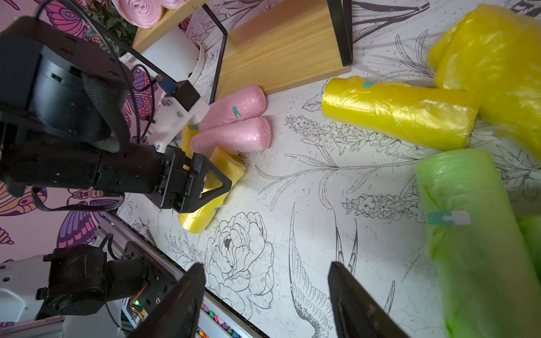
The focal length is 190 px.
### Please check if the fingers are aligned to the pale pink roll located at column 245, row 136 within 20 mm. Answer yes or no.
no

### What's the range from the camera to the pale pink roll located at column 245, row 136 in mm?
294 mm

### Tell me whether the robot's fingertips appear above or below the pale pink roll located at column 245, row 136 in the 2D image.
below

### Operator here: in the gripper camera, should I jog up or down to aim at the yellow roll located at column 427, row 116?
up

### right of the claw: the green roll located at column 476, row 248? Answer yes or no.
yes

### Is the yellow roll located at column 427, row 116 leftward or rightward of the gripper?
right

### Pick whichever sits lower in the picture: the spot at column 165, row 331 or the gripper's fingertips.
the spot at column 165, row 331

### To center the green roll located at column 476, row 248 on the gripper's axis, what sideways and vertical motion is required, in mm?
150 mm to the right; 22 mm down

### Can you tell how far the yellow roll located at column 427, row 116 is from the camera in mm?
171 mm

